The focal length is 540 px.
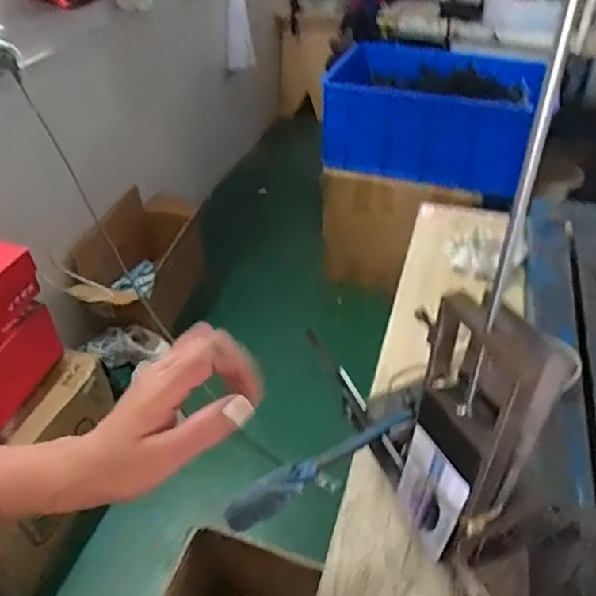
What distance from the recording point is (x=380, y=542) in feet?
1.53

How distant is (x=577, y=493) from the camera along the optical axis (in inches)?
17.46

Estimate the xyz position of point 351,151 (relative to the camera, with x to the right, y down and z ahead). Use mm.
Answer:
(145, -397, 1475)

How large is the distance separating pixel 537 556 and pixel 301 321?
124.9 centimetres

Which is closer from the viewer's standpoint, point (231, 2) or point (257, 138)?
point (231, 2)

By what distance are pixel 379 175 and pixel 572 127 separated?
1342 mm

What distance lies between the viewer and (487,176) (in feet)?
4.52

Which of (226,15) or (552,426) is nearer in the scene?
(552,426)

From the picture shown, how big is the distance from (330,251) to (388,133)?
0.36 meters

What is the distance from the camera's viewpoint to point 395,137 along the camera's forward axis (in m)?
1.43

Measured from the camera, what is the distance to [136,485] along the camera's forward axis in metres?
0.32

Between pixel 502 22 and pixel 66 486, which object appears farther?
pixel 502 22

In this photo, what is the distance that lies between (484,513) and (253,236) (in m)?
1.96

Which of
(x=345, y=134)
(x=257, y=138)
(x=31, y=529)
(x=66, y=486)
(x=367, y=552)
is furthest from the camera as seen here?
(x=257, y=138)

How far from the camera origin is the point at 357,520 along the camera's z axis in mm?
481

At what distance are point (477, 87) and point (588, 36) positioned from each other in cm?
31.1

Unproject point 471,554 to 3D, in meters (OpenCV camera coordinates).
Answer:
(0.118, 0.174, 0.369)

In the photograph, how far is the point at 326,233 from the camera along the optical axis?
5.074 feet

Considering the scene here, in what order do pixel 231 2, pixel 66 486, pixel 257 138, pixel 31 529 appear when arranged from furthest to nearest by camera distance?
1. pixel 257 138
2. pixel 231 2
3. pixel 31 529
4. pixel 66 486

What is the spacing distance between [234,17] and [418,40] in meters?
0.66

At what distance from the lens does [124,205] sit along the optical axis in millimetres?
1528

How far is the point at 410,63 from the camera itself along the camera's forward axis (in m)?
1.49

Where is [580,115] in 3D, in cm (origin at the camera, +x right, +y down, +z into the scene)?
(118.7, -76.7, 228.2)
